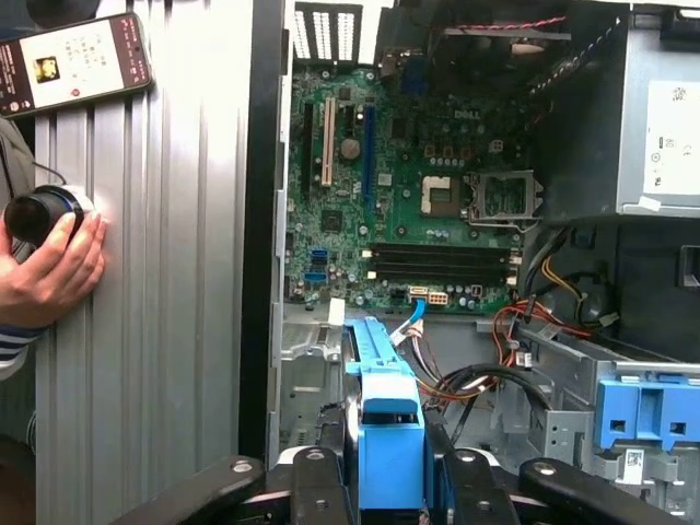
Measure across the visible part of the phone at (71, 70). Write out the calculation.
True size: about 7.5 cm
Edges: (61, 27), (78, 101)
Size in pixels = sqrt((78 - 61)^2 + (101 - 27)^2) = 76 px
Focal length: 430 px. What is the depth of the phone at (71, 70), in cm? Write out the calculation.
Depth = focal length * true size / size in pixels = 430 * 7.5 / 76 = 42.4 cm
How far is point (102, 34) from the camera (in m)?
0.435
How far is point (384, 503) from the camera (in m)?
0.132
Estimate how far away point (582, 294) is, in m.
0.399
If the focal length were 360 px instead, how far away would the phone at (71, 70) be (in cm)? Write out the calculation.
Depth = focal length * true size / size in pixels = 360 * 7.5 / 76 = 35.5 cm
